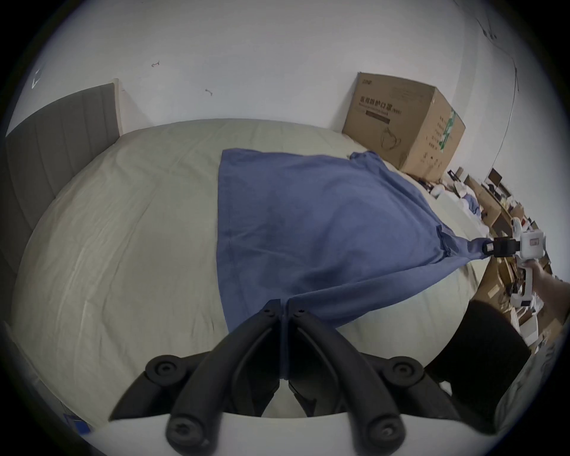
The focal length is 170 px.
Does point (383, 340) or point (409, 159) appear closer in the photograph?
point (383, 340)

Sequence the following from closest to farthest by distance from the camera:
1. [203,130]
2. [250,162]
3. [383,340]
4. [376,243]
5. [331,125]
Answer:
[383,340] < [376,243] < [250,162] < [203,130] < [331,125]

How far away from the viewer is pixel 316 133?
78.4cm

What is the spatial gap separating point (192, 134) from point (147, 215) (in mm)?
484

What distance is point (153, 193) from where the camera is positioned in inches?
10.25

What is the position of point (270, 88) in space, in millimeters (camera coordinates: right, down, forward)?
(-89, -817, 760)

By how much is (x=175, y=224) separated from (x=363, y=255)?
286 millimetres

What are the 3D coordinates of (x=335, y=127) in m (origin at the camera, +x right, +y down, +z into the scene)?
(0.362, -0.735, 1.046)

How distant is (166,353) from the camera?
0.351 ft

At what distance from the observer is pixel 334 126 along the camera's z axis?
104.1 cm

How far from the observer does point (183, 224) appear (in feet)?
0.735

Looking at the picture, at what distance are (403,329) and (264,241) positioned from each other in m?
0.228

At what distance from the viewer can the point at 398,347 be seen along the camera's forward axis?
143mm

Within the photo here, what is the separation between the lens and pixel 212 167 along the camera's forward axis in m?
0.352

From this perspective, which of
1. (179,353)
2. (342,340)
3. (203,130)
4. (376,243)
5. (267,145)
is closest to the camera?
(342,340)

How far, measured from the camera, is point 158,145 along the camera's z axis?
43.8 centimetres

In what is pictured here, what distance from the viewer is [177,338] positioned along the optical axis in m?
0.121

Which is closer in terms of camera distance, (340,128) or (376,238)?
(376,238)

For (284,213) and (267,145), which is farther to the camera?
(267,145)

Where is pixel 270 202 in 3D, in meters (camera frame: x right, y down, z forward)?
(-0.026, -0.046, 0.289)

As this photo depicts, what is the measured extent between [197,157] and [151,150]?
0.220 m

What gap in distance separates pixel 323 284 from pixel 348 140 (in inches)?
37.39

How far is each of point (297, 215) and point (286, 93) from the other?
3.136 ft
